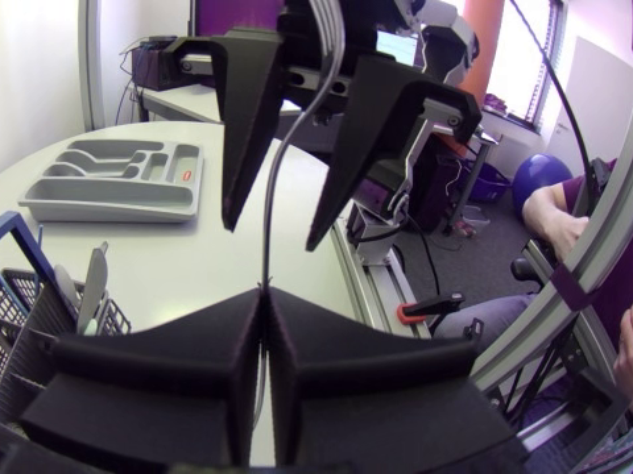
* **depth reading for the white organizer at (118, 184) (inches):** 18.2
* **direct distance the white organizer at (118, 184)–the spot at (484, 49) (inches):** 96.1
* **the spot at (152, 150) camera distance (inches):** 22.4
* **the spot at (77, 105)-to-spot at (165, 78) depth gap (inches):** 8.5
